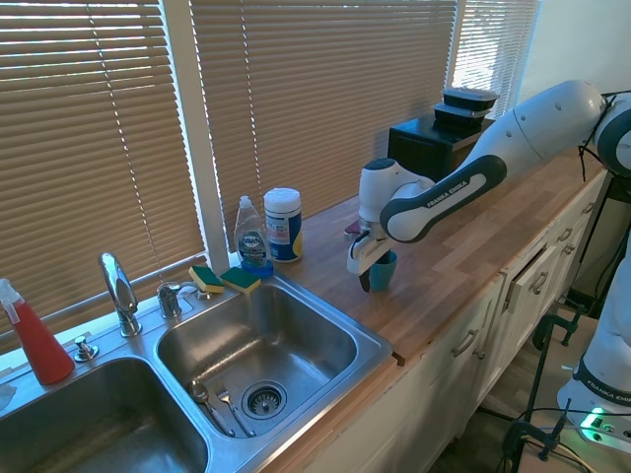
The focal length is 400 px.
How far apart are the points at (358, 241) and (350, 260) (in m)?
0.06
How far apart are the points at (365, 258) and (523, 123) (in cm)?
42.9
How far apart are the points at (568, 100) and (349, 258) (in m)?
0.52
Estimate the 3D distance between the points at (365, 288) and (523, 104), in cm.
54.6
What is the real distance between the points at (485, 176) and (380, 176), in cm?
22.2
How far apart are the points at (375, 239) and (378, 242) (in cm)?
2.6
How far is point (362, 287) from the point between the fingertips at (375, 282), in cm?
5.1
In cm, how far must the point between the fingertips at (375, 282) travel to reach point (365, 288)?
5.2
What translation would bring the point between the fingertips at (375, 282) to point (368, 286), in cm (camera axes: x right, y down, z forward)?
-2.5, 0.5, -4.8
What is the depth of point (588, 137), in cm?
65.7
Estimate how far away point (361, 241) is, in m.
0.93
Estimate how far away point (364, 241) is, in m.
0.93
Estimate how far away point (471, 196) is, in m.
0.72
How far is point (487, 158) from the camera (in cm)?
69.2
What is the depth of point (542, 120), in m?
0.65
